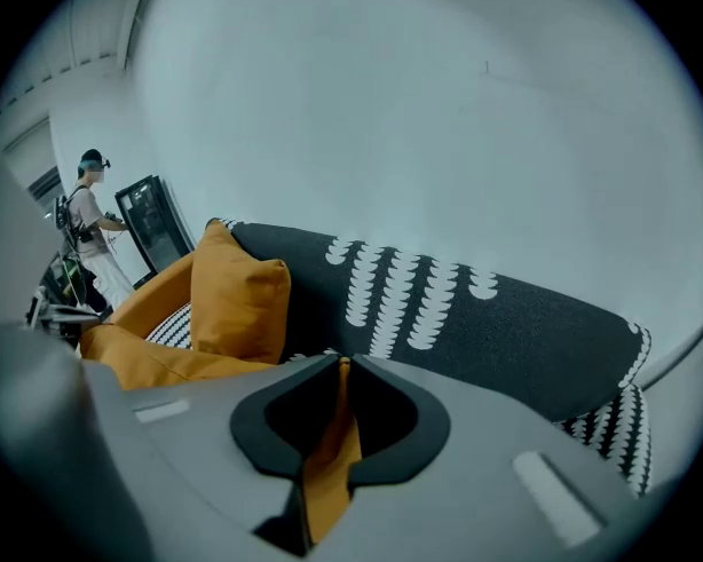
What distance is the dark backrest near (497, 321) from the camera at? [centimeters]
22
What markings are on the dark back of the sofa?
It has rows of white, leaf-like or scalloped shapes running down it.
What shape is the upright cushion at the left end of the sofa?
It is roughly square, with pointed corners and a plump middle.
As seen in the photo, which lies farther from the camera: point (497, 302) or point (268, 208)?
point (268, 208)
Out of point (206, 343) and point (220, 180), which is closer in?
point (206, 343)
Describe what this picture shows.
A fisheye view past a gripper shows furniture against a pale wall, with a person wearing a cap and backpack standing in the background on the left.
